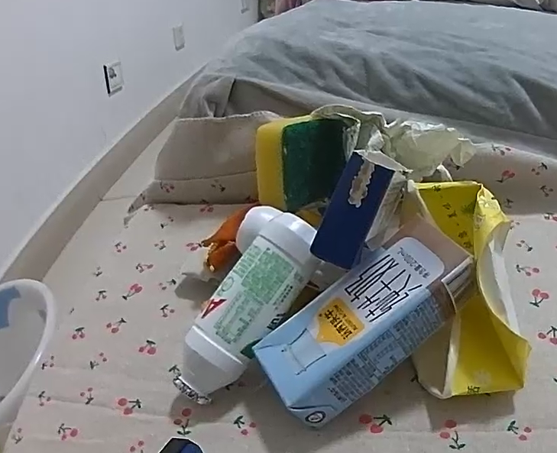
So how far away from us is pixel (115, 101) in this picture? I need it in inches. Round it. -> 52 in, roughly.
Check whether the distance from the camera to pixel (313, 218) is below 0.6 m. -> yes
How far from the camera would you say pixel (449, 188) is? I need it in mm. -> 252 mm.
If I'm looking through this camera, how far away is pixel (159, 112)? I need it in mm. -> That's 1582 mm.
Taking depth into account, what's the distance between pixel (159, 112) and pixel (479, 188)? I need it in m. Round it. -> Roughly 1.49 m.
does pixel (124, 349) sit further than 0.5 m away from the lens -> no
